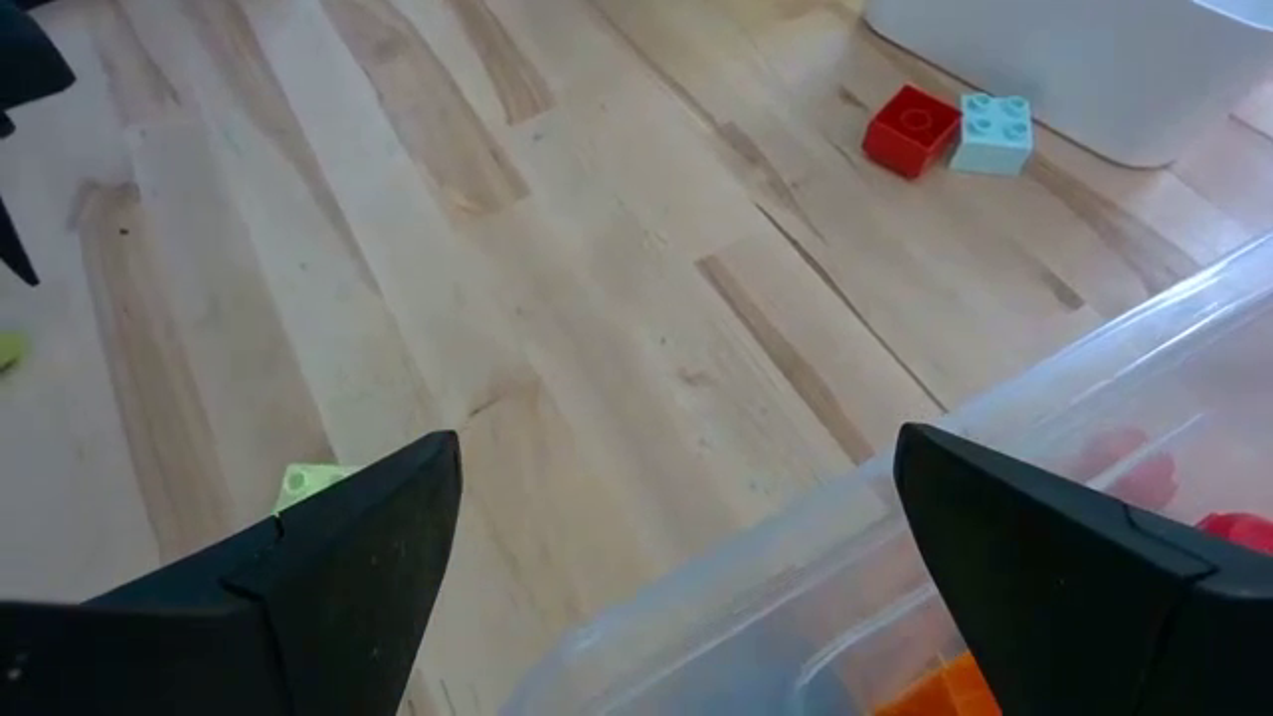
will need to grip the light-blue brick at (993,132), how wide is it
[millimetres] 32 millimetres
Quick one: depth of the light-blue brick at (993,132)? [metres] 0.301 metres
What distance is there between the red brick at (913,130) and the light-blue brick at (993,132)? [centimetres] 3.7 centimetres
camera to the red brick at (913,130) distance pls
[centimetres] 30.2 centimetres
